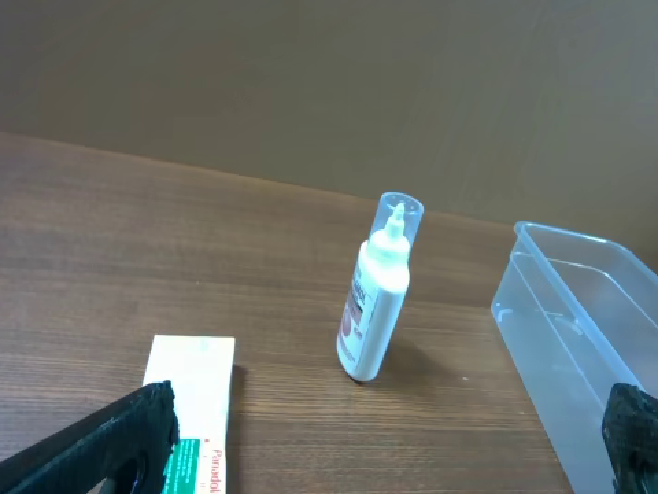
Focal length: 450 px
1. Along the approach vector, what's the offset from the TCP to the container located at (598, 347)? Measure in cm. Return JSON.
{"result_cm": 15.7}
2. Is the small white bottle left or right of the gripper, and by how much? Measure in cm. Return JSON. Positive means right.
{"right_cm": -0.7}
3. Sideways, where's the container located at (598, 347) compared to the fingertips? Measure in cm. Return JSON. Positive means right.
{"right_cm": 13.2}
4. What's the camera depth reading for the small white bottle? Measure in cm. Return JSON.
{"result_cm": 28.8}
